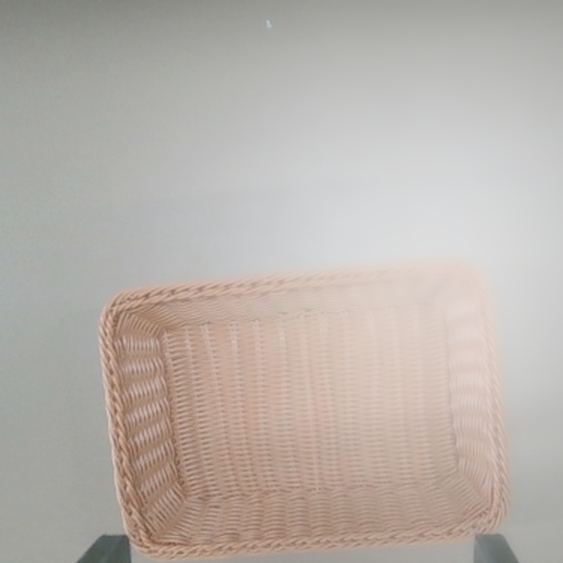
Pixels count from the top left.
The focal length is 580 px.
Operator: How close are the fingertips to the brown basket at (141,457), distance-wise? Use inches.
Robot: 15.5 in
